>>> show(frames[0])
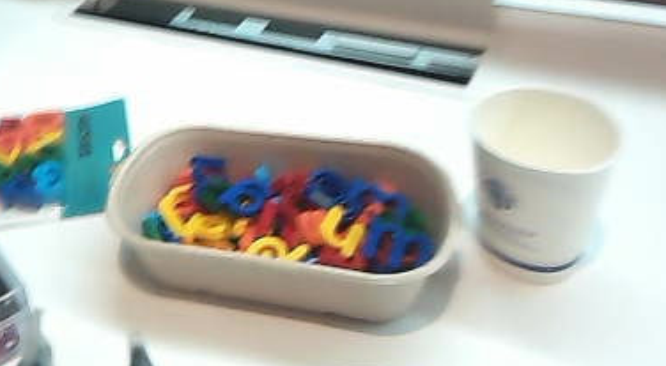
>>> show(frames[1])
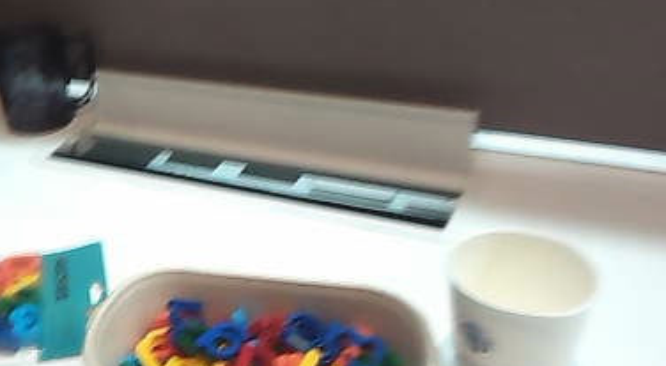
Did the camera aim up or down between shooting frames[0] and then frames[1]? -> Up
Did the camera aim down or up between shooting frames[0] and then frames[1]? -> Up
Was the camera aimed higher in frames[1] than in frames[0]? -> Yes
